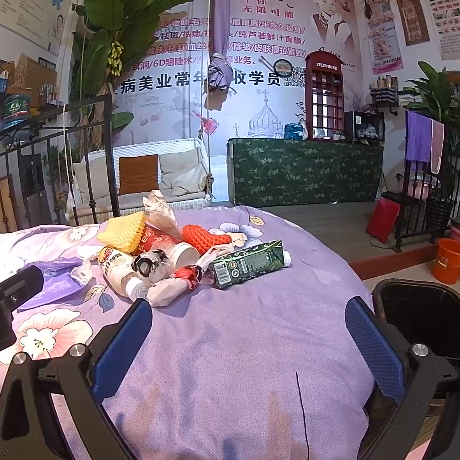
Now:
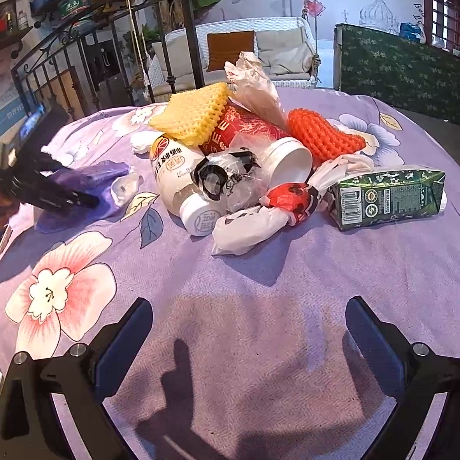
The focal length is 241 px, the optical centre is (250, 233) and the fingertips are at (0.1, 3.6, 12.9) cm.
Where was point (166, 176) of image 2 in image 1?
[115, 269]
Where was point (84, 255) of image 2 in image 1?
[61, 320]
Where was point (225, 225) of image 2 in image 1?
[153, 288]
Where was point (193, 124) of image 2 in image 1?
[128, 238]
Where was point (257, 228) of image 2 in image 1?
[171, 288]
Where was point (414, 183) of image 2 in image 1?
[259, 251]
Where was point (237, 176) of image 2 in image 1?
[157, 263]
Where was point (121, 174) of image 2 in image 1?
[77, 264]
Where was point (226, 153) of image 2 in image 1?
[149, 252]
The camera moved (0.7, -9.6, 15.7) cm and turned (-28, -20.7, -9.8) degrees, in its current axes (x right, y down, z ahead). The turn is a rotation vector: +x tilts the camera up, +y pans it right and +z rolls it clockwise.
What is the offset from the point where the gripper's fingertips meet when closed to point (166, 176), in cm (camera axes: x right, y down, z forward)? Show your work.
Same point in image 1: (115, 269)
Lens distortion: too large to triangulate
Estimated depth ~ 22.9 cm
Right of the camera ~ -8.5 cm
Down from the camera ~ -5.8 cm
From the fingertips = (right, down, depth) - fingertips = (-8.5, -5.8, 22.9) - (0.1, 3.6, 12.9) = (-8.6, -9.4, 10.0) cm
Would the fingertips close on that exact spot? no
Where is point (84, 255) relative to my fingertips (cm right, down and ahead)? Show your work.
Same point in image 1: (61, 320)
Lens distortion: too large to triangulate
Estimated depth ~ 22.8 cm
Right of the camera ~ -19.1 cm
Down from the camera ~ 2.5 cm
From the fingertips = (right, down, depth) - fingertips = (-19.1, 2.5, 22.8) - (0.1, 3.6, 12.9) = (-19.2, -1.1, 9.9) cm
Would the fingertips close on that exact spot? no
